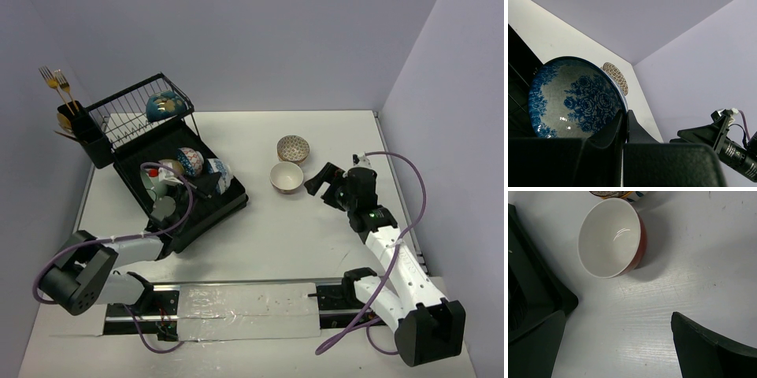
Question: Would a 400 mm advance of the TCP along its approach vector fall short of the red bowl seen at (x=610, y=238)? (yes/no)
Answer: No.

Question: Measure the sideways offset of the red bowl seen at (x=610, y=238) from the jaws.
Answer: 19 mm left.

